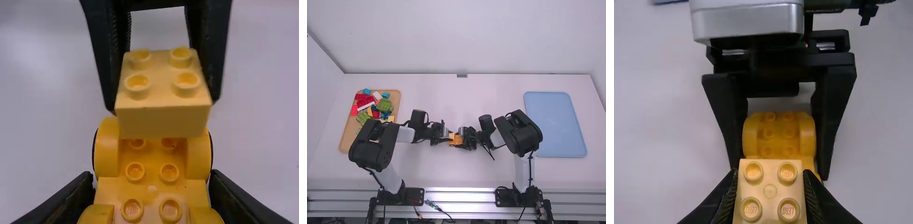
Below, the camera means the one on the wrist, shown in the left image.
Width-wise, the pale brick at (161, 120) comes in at 3.3 centimetres.
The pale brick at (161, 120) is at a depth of 6.7 centimetres.
